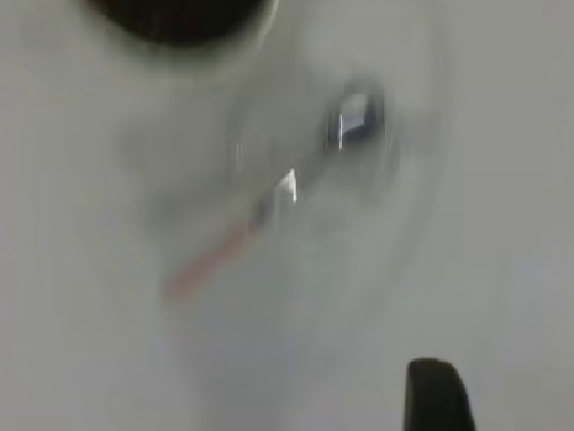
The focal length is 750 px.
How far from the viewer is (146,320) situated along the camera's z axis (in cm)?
42.1

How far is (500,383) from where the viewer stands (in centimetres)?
43.7

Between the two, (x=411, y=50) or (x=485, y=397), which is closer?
(x=411, y=50)

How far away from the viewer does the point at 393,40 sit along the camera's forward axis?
39.1 cm

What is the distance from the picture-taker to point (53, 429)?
1.424ft

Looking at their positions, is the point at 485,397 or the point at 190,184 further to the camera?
the point at 485,397

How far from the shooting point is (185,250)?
412 mm

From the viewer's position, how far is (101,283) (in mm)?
415

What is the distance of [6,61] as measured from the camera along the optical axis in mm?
388

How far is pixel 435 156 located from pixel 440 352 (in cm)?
11.4

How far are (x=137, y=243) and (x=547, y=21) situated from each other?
9.61 inches

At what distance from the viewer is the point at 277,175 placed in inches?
15.89

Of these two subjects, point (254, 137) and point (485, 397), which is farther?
point (485, 397)

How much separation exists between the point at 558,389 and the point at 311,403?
14.6 centimetres

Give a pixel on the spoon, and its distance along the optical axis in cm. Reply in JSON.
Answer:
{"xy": [282, 200], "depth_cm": 40.7}

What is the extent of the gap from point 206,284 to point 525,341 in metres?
0.18

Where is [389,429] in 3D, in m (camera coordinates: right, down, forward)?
(0.060, 0.126, 0.441)

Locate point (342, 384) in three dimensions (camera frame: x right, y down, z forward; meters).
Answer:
(0.032, 0.098, 0.434)
